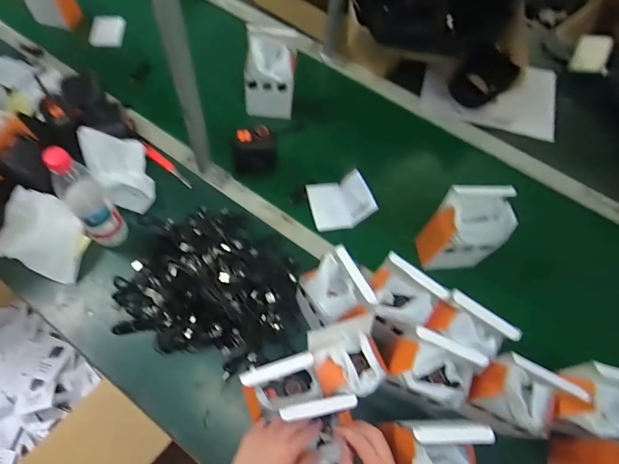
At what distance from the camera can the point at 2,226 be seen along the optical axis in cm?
66.7

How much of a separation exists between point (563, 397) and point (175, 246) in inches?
24.83

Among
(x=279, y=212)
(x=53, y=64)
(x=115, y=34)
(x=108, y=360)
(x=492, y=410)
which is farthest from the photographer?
(x=115, y=34)

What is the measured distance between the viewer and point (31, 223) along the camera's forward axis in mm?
625

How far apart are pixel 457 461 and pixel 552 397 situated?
0.164 m

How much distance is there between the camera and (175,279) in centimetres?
62.9

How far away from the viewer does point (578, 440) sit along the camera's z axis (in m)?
0.571

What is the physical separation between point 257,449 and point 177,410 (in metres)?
0.240

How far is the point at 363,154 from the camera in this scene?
1112mm

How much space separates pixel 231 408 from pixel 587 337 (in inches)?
19.87

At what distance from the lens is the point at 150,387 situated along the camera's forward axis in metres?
0.621

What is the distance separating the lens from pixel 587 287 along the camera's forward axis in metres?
0.535

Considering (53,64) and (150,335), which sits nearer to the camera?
(150,335)

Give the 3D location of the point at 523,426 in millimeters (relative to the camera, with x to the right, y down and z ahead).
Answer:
(291, 271, 542)

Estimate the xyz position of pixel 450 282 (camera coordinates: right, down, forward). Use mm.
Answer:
(288, 108, 826)

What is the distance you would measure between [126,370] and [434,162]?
2.634 ft

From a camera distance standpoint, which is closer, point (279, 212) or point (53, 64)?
point (279, 212)

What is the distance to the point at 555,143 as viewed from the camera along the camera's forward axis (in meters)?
0.903

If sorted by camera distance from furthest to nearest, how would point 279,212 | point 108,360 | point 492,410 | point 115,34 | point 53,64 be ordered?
point 115,34 > point 53,64 > point 279,212 > point 108,360 > point 492,410

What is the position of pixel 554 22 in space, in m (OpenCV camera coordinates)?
(0.996, -0.852, 1.787)

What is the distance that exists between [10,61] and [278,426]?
3.326ft

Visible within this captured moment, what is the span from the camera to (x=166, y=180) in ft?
2.586
